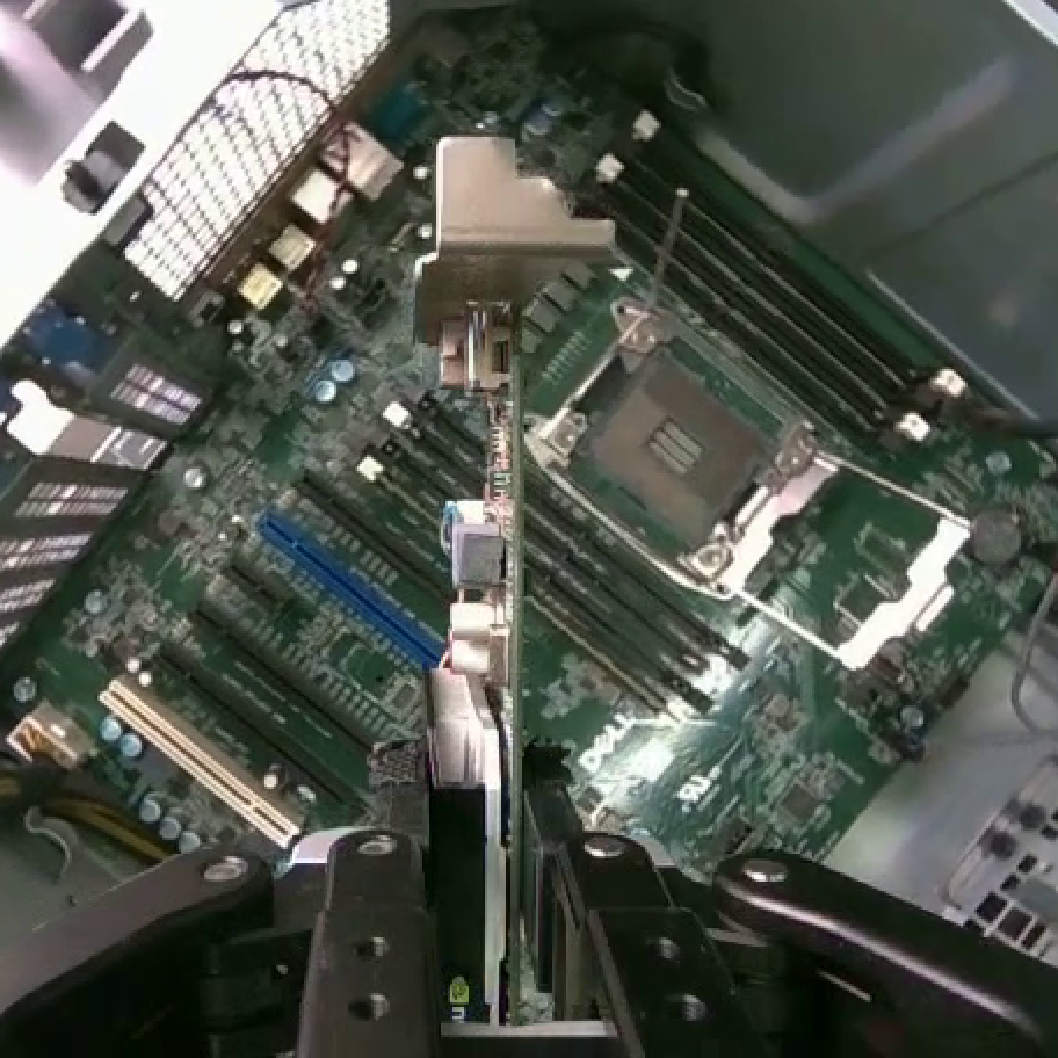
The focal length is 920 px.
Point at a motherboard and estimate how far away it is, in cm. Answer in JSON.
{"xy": [776, 558], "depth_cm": 33.8}
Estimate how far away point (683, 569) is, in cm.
33.6
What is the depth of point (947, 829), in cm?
35.2
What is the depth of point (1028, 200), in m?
0.25
